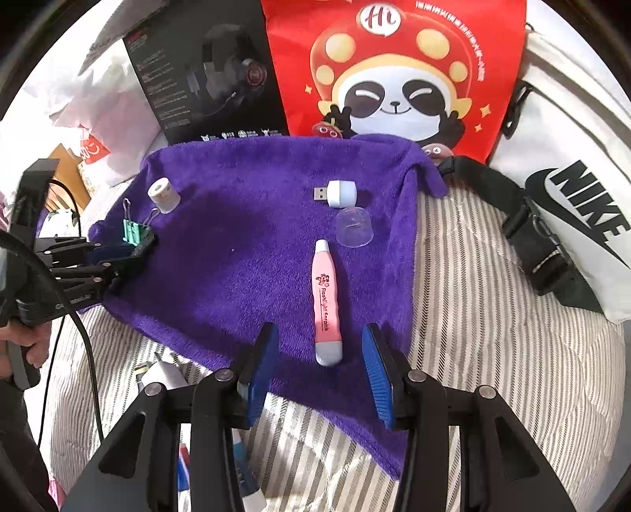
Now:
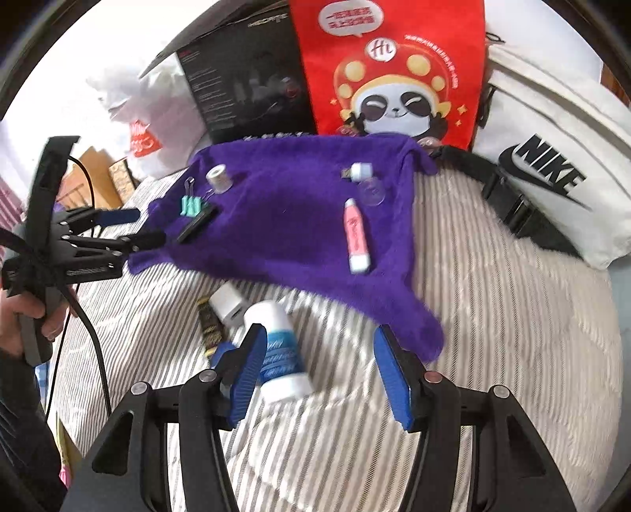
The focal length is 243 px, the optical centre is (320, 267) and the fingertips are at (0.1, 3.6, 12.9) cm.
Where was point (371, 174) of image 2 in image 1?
[355, 199]
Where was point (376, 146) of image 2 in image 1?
[366, 153]
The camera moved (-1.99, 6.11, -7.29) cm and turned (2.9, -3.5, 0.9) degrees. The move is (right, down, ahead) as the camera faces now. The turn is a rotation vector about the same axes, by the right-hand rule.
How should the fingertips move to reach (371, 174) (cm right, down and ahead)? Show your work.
Same point in image 1: (355, 199)
Lens distortion: too large to triangulate
Estimated depth ≈ 26.1 cm
Right of the camera ≈ 5.8 cm
Down from the camera ≈ -10.7 cm
From the fingertips = (right, down, depth) − fingertips = (5.8, -10.7, 26.1) − (0.1, 3.6, 12.9) = (5.7, -14.3, 13.2) cm
Between the fingers? no
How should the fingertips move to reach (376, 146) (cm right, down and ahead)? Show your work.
Same point in image 1: (366, 153)
Lens distortion: too large to triangulate
Estimated depth ≈ 27.5 cm
Right of the camera ≈ 7.1 cm
Down from the camera ≈ -15.4 cm
From the fingertips = (right, down, depth) − fingertips = (7.1, -15.4, 27.5) − (0.1, 3.6, 12.9) = (7.0, -19.0, 14.6) cm
Between the fingers? no
